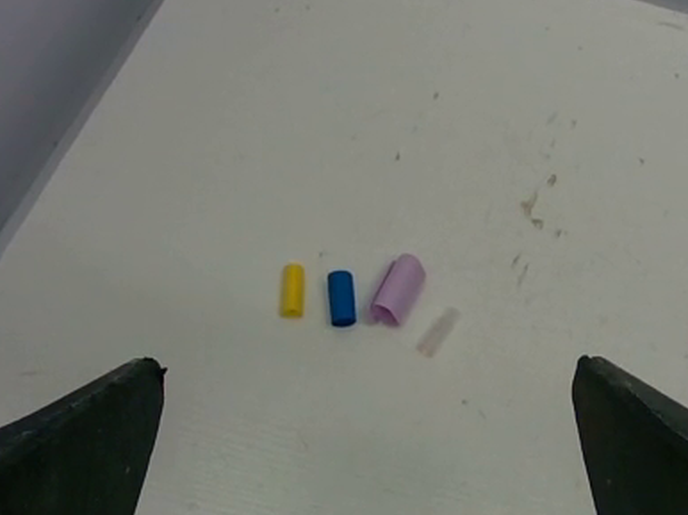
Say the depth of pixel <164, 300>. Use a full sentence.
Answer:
The distance between the lens and pixel <164, 300> is 42 cm.
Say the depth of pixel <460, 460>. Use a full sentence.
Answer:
The distance between the lens and pixel <460, 460> is 37 cm.
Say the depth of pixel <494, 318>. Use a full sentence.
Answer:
The distance between the lens and pixel <494, 318> is 41 cm.
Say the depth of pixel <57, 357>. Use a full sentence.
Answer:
The distance between the lens and pixel <57, 357> is 40 cm.
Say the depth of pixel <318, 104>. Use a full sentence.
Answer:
The distance between the lens and pixel <318, 104> is 49 cm.
